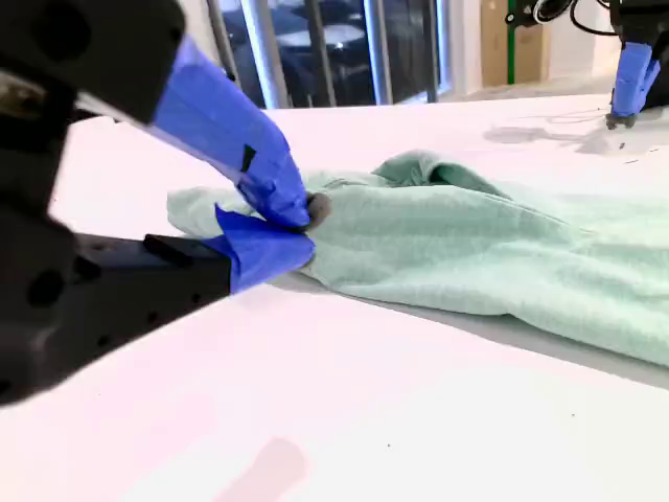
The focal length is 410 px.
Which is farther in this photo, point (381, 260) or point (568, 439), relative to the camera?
point (381, 260)

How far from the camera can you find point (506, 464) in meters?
0.088

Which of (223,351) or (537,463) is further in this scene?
(223,351)

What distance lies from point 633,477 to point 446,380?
0.043 meters

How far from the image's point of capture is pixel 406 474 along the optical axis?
0.090 metres

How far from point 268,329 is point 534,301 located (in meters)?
0.087

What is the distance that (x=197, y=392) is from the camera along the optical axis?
0.413 feet

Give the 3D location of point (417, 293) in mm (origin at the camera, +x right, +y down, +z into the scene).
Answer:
(27, 12, 137)

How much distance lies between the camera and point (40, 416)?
0.129 metres

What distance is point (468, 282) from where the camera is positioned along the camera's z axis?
0.130 metres

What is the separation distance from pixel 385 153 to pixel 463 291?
213mm

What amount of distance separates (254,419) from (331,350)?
32mm

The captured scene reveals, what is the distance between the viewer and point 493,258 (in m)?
0.139

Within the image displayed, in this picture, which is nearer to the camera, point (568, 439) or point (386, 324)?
point (568, 439)

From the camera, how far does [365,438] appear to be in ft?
0.329

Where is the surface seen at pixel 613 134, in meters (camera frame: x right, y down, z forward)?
(0.176, -0.079, 0.261)

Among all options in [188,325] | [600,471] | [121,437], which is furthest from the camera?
[188,325]

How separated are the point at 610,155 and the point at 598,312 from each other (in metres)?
0.165

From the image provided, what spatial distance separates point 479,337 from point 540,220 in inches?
1.91

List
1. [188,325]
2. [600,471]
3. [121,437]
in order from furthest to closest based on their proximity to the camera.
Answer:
[188,325] > [121,437] > [600,471]

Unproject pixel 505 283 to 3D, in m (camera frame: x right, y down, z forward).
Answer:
(0.051, 0.008, 0.125)

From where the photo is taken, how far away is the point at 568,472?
3.31 inches

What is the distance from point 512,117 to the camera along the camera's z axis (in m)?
0.343
